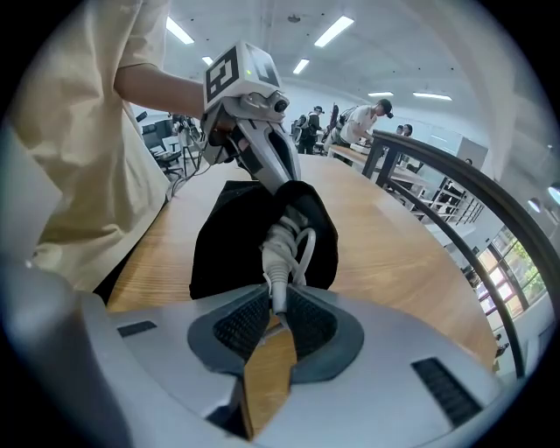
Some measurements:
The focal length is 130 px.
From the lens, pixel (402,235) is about 27.0 cm away.
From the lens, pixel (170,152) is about 165.8 cm away.
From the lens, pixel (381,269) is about 19.7 cm away.
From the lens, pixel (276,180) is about 11.6 cm away.
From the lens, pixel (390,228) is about 28.9 cm away.
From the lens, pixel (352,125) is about 139.5 cm away.
